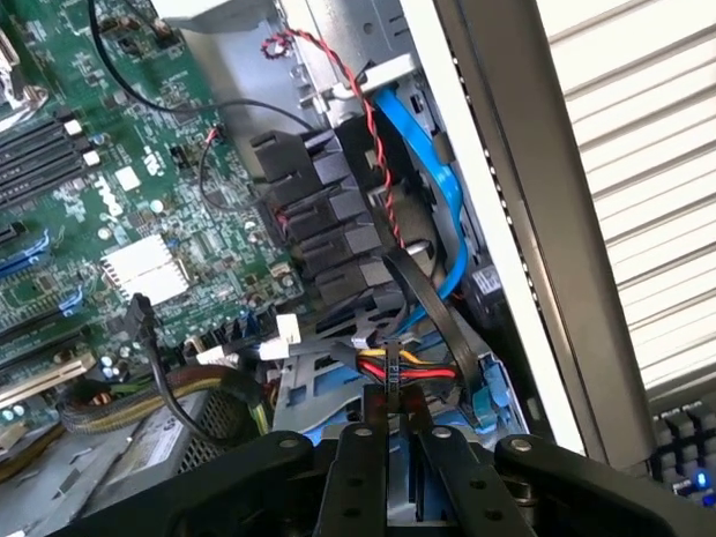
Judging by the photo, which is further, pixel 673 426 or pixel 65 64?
pixel 673 426

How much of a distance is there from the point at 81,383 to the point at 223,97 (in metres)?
0.208

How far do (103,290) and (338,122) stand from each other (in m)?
0.218

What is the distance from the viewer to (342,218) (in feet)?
0.809

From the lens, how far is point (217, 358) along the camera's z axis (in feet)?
0.949

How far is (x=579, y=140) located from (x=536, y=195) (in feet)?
0.696

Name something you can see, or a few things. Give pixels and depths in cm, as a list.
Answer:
- disk (318,389): 24.1 cm

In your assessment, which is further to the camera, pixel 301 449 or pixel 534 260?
pixel 534 260

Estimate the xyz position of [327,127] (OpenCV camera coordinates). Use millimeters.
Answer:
(-16, -74, 238)

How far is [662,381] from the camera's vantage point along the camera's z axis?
40.4cm

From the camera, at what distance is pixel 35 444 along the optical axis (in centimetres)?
31.9

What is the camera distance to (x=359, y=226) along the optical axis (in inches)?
9.73

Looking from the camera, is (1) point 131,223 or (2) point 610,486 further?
(1) point 131,223

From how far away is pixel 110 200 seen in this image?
0.310 meters

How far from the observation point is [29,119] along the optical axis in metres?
0.291

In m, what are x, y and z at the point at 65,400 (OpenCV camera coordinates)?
(-0.175, 0.079, 0.268)

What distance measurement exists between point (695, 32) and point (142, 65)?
1.266 feet

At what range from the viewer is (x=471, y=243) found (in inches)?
8.43
